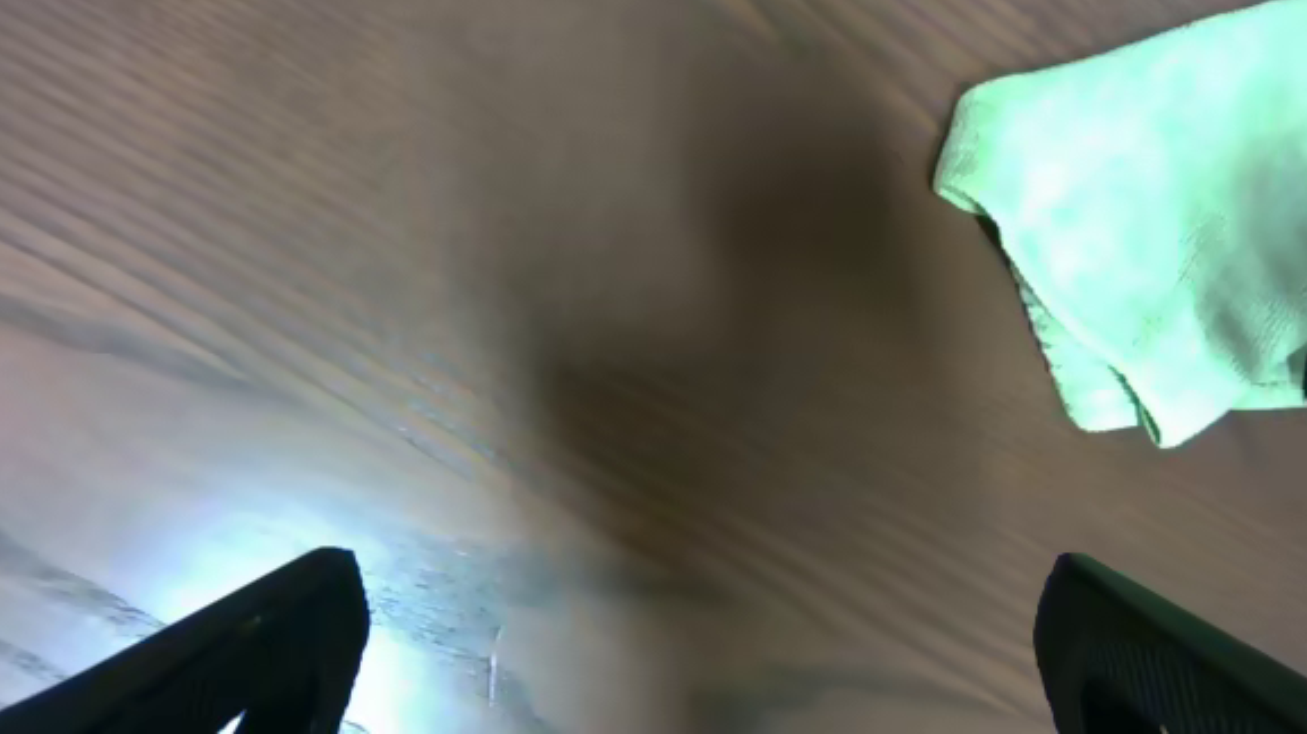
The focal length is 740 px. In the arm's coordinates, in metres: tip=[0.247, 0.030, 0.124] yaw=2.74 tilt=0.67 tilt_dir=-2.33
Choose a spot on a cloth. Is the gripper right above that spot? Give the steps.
Cloth: at (1210, 189)
Going straight down, the gripper lands at: (573, 507)
Gap right in the picture ≈ 0.241 m
Gap up in the picture ≈ 0.119 m
Picture right, in the arm's axes = (cos(yaw), sin(yaw)) = (cos(2.74), sin(2.74)) = (-0.920, 0.391)
Picture up, in the arm's axes = (-sin(yaw), cos(yaw)) = (-0.391, -0.920)
Move = gap right · picture right + gap up · picture up = 0.241 · (-0.920, 0.391) + 0.119 · (-0.391, -0.920) = (-0.268, -0.015) m
New position = tip + move = (0.247, 0.030) + (-0.268, -0.015) = (-0.021, 0.015) m
Distance to move = √((-0.268)² + (-0.015)²) = 0.268 m
Lined up (within 0.02 m)? 0.268 ≥ 0.02, so no
